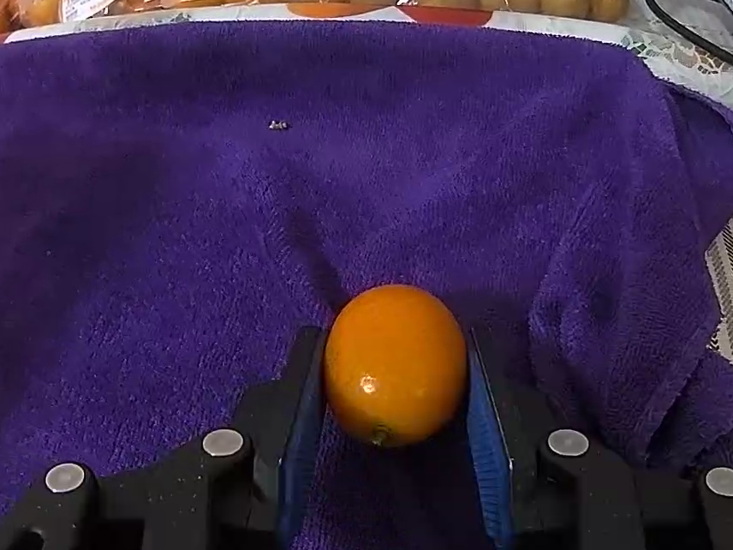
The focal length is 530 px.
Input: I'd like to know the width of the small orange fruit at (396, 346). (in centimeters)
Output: 2.8
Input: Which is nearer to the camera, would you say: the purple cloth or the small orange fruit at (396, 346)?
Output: small orange fruit
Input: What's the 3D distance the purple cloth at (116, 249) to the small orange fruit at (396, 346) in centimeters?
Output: 10.8
